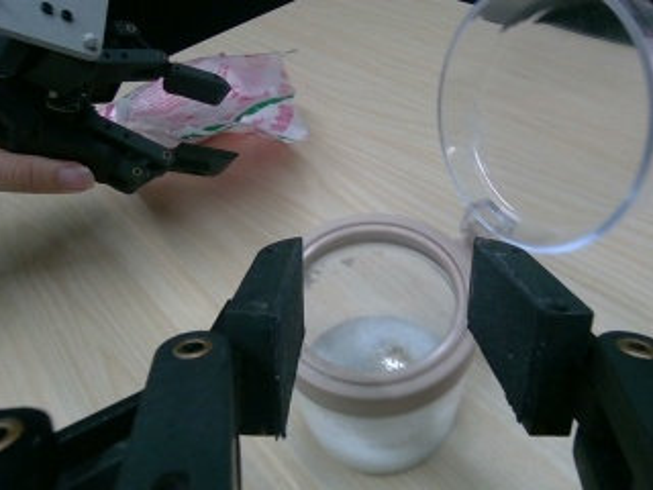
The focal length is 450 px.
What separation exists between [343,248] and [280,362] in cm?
11.5

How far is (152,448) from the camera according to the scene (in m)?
0.052

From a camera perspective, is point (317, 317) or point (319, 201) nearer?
point (317, 317)

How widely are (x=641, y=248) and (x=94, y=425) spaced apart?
309 millimetres

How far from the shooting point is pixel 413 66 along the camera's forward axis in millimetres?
443

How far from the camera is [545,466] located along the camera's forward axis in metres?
0.196

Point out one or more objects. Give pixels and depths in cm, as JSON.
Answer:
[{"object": "jar", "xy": [378, 419], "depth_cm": 14.6}, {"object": "bag", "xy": [256, 86], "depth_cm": 33.7}]

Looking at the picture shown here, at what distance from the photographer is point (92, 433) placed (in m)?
0.065

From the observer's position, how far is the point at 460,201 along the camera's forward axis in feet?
1.024

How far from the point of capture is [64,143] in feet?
0.788

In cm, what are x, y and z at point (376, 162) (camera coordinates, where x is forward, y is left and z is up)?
(35.0, -4.0, 6.6)

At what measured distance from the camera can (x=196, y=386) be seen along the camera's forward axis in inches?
2.41

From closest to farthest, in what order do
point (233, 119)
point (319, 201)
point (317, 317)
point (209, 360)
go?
point (209, 360) → point (317, 317) → point (233, 119) → point (319, 201)

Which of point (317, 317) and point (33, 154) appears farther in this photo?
point (33, 154)

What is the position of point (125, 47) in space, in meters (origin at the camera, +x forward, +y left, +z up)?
(0.283, 0.125, 0.123)

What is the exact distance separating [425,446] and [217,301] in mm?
151

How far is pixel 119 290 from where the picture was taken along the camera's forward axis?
295 mm

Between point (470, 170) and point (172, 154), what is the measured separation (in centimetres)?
18.7
